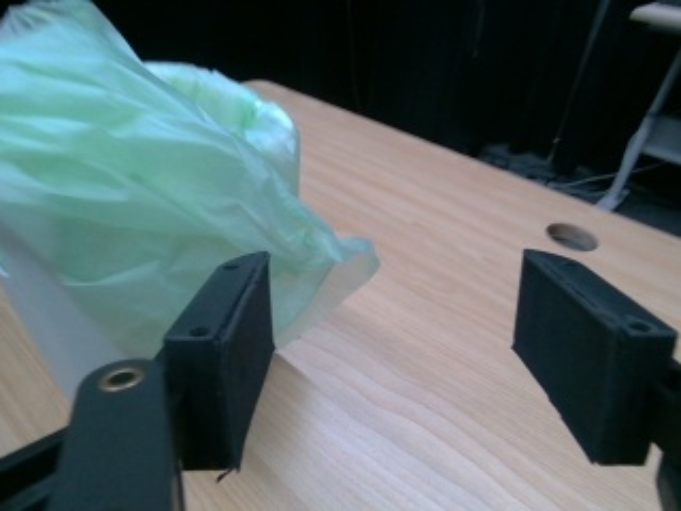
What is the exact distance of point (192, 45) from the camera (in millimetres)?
1226

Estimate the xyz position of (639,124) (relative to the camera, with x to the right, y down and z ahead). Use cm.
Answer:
(120.2, -52.6, 180.2)

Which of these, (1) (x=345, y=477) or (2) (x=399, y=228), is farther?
(2) (x=399, y=228)

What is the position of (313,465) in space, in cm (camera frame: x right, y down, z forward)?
(-1.4, 11.0, 24.3)

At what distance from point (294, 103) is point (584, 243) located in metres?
0.437

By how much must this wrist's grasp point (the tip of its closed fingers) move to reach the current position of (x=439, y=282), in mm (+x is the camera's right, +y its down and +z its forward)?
(68, 15, 261)

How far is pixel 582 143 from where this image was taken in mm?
1971

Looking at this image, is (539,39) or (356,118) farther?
(539,39)

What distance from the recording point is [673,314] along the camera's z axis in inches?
14.28

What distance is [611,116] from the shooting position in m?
1.914

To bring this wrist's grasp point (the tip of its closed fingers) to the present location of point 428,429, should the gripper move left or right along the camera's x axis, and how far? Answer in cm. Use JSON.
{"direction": "right", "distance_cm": 3.8}

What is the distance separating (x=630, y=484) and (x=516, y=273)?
18.1 centimetres

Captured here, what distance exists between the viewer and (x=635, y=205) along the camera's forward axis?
1842mm

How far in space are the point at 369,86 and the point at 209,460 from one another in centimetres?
175.8

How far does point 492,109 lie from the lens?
6.631 ft

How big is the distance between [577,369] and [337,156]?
488 mm

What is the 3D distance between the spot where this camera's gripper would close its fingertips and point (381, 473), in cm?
16.9

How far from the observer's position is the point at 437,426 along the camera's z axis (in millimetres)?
266

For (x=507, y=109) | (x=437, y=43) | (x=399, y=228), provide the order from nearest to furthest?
(x=399, y=228), (x=437, y=43), (x=507, y=109)

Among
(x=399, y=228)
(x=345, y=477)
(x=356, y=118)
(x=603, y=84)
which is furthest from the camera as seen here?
(x=603, y=84)

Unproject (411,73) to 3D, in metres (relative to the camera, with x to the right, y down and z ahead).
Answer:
(0.250, -0.634, 1.600)

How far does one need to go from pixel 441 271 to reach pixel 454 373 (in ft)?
0.350

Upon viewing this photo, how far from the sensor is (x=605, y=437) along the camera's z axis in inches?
2.79

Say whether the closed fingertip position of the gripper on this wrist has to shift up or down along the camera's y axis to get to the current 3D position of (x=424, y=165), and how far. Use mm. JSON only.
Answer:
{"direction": "up", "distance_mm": 114}

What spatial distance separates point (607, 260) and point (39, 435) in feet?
1.466

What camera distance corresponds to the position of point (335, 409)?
27.1cm
